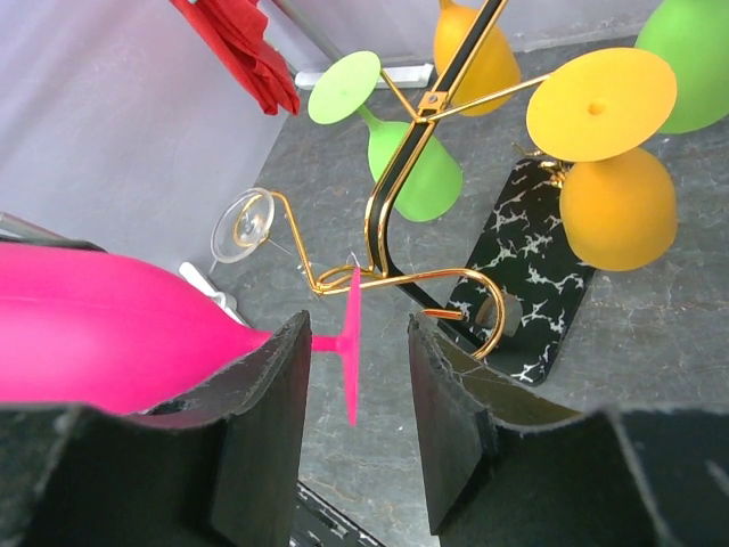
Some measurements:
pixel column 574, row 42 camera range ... 0.617 m
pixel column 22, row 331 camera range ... 0.169 m
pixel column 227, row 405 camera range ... 0.075 m
